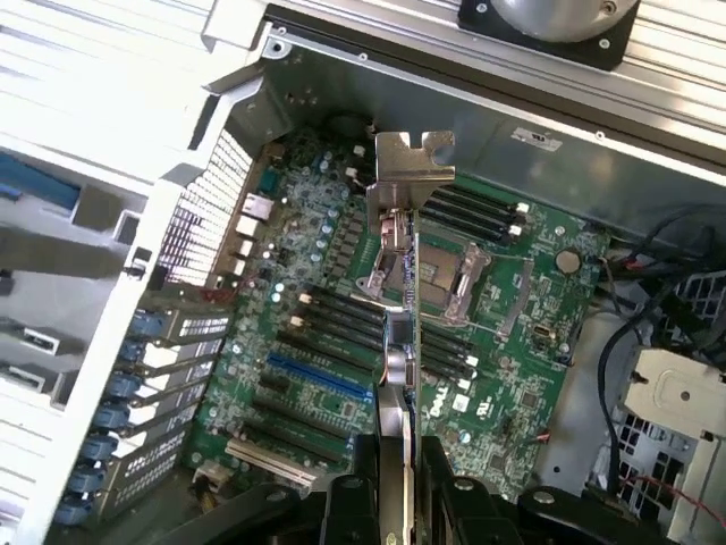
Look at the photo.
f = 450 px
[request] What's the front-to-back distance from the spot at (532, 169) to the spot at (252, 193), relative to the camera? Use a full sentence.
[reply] The depth of the spot at (252, 193) minus the depth of the spot at (532, 169) comes out to 6.0 cm.
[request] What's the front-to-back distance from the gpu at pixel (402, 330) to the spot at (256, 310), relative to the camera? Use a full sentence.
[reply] The depth of the spot at (256, 310) minus the depth of the gpu at pixel (402, 330) comes out to 25.6 cm.
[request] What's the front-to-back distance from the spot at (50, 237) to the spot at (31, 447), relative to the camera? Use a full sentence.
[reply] The depth of the spot at (31, 447) minus the depth of the spot at (50, 237) comes out to 7.0 cm.
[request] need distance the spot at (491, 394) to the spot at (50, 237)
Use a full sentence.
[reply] Taking depth into account, the spot at (491, 394) and the spot at (50, 237) are 38.2 cm apart.
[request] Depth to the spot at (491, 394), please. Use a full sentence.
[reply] The camera sees the spot at (491, 394) at a depth of 37.3 cm.
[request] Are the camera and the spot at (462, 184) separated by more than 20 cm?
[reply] yes
